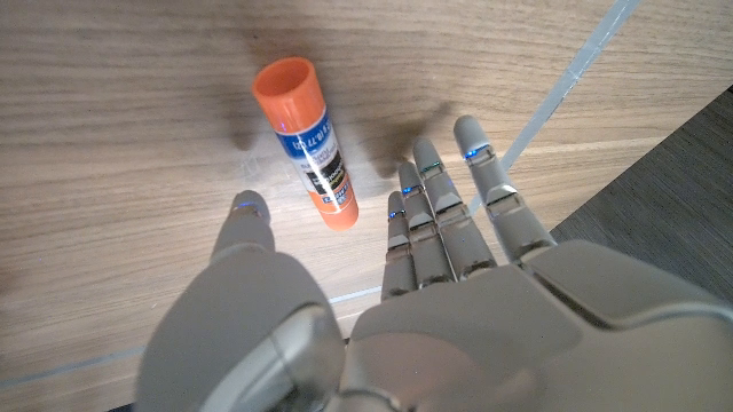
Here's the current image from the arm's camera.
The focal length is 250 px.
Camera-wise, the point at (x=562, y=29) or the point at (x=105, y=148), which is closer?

The point at (x=105, y=148)

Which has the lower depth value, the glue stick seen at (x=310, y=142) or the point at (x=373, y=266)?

The glue stick seen at (x=310, y=142)

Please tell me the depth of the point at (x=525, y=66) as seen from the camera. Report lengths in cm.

15.4 centimetres

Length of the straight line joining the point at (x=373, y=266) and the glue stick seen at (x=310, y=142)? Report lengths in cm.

22.2 centimetres

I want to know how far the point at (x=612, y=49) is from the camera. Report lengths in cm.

16.5 centimetres

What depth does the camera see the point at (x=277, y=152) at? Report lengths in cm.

15.0 centimetres

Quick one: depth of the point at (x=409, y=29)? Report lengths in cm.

11.9 centimetres

